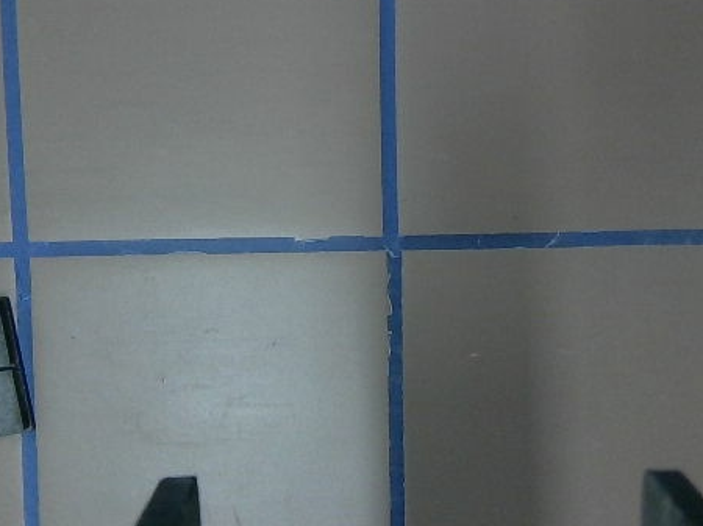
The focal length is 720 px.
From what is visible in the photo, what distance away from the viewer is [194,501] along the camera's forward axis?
0.14 meters

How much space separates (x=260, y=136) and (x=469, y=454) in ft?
0.82

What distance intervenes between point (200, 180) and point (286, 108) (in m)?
0.07

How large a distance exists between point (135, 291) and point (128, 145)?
9.4 cm

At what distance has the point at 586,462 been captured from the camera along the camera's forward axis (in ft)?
1.58

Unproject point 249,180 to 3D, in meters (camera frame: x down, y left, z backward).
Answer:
(-0.053, 0.066, -0.466)

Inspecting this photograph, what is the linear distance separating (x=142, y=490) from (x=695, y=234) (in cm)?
39.9

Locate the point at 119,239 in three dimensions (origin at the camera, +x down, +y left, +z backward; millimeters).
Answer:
(-15, 150, -471)

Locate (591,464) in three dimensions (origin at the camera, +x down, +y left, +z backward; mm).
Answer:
(133, -158, -482)

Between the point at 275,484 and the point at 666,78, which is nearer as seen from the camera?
the point at 666,78

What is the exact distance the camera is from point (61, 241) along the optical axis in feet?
1.55

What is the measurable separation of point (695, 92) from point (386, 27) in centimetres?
20.2

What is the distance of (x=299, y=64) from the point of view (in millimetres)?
457

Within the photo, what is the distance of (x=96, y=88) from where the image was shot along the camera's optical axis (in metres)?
0.46

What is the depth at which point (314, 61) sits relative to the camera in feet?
1.50

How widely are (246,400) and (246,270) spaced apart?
0.09 m

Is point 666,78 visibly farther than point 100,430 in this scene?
No

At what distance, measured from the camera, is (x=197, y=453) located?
1.593ft

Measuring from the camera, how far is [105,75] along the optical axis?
0.46 metres

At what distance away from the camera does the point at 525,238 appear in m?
0.47
